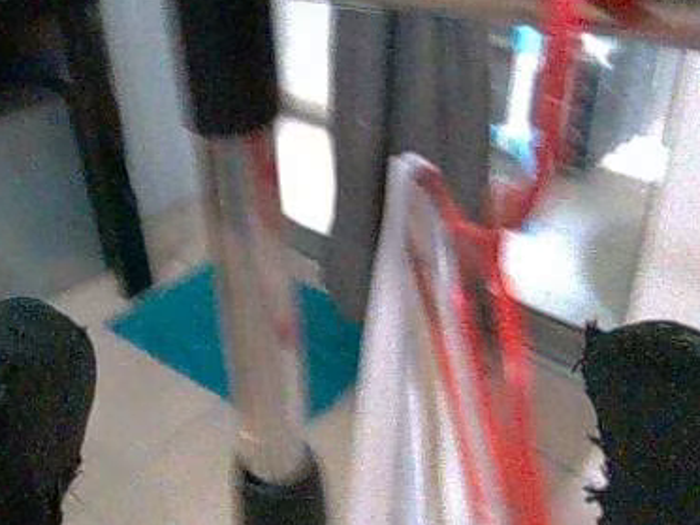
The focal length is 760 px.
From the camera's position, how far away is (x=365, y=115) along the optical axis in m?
1.083

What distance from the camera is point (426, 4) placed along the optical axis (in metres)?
0.131

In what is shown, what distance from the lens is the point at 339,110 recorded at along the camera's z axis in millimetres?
1107

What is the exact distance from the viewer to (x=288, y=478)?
0.246 meters

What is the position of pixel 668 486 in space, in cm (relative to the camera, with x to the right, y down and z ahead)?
(3.5, 2.4, 8.5)

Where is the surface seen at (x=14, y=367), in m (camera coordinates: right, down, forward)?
(-0.035, 0.011, 0.076)

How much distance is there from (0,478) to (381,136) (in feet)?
3.442

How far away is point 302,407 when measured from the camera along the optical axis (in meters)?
0.242

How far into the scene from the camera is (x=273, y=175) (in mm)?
195

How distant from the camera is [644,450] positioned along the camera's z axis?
9.1 cm

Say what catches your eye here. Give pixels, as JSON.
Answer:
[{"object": "smooth red plastic hanger", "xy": [507, 294]}]

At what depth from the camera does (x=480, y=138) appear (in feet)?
3.414

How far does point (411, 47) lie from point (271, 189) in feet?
2.808

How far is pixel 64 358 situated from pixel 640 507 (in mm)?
69
